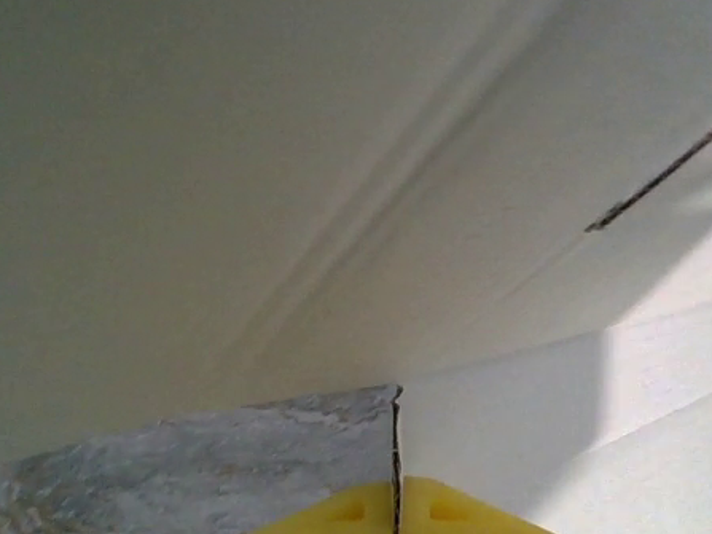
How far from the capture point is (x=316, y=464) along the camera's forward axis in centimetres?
30.0

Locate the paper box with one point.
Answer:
(343, 139)

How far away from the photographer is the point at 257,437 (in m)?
0.31

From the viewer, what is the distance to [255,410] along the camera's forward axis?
0.32 meters

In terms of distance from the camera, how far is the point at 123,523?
256 millimetres

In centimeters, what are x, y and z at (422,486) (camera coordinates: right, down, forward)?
(0.9, 3.0, 8.5)

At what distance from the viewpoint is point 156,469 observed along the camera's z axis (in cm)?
28.1

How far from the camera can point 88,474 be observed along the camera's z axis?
27.3 centimetres

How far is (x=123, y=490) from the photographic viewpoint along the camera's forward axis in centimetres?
26.9

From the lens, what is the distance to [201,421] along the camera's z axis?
309 millimetres

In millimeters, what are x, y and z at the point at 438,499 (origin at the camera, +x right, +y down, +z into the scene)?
(11, 31, 81)
